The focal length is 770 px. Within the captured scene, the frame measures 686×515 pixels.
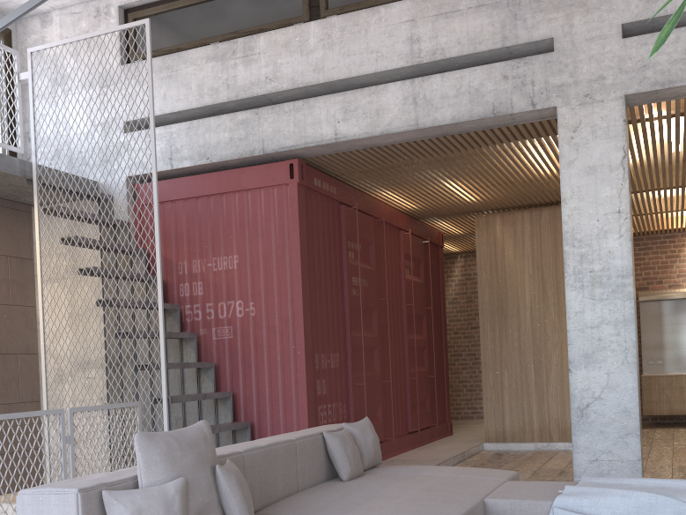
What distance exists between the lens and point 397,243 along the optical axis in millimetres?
10029

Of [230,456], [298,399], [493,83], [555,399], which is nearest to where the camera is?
[230,456]

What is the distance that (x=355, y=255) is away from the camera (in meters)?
8.64

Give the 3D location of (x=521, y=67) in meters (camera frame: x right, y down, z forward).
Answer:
(1.48, -1.55, 6.60)

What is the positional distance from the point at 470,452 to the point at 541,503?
18.4 feet

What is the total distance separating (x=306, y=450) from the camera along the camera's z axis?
15.6 ft

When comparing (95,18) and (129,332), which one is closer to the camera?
(129,332)

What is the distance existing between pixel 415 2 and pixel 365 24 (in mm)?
476

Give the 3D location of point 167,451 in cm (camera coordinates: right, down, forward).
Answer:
(-76, 84, 328)

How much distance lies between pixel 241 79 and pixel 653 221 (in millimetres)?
7371

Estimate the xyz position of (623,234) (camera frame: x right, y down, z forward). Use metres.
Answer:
(2.22, -0.18, 6.10)

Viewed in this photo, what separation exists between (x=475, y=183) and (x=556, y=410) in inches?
126

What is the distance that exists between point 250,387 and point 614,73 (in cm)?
423

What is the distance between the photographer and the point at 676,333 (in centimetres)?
1265

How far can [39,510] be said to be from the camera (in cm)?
304

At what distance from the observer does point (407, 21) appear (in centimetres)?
706

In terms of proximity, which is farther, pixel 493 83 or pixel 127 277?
pixel 127 277

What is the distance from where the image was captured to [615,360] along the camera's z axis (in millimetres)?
6005

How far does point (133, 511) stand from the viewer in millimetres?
3046

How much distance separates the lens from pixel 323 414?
296 inches

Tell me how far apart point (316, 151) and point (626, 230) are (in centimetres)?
294

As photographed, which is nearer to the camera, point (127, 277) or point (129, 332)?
point (129, 332)

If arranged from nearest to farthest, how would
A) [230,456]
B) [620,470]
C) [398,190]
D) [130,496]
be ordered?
[130,496] → [230,456] → [620,470] → [398,190]
